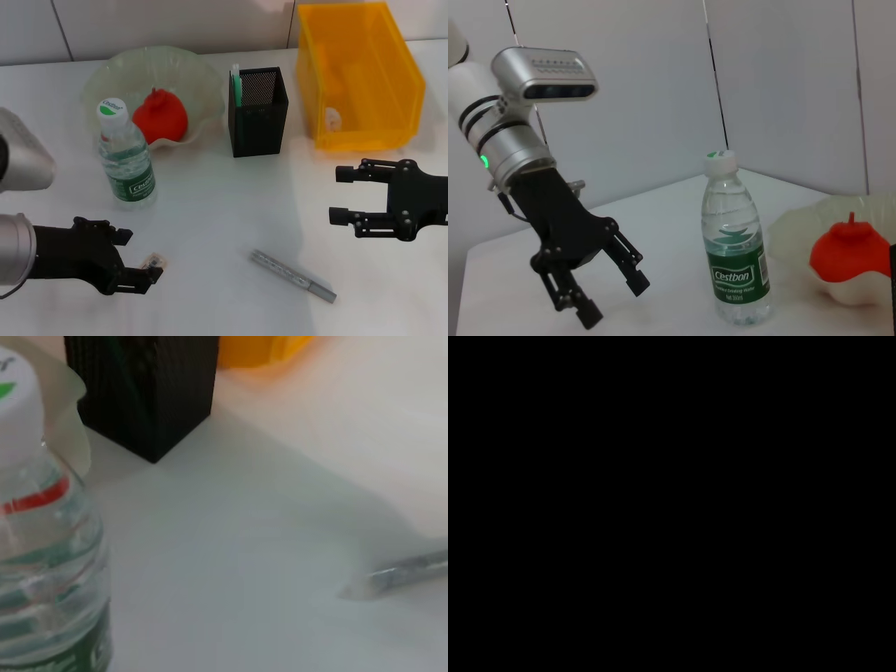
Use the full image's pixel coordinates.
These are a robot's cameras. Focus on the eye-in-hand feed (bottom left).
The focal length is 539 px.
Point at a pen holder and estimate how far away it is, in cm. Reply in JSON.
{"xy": [146, 362], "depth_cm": 30.1}
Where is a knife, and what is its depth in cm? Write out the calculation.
Location: (439, 565)
Edge pixels: (428, 553), (436, 578)
Span in the image = √((436 - 428)² + (578 - 553)²) = 26 px
Real span ≈ 1.5 cm
Distance = focal length × real span / span in the image = 539 × 1.5 / 26 = 31.1 cm
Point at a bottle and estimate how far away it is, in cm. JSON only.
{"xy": [18, 556], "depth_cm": 15.5}
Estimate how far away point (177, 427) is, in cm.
35.8
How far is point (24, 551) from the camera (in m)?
0.155
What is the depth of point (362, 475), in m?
0.379
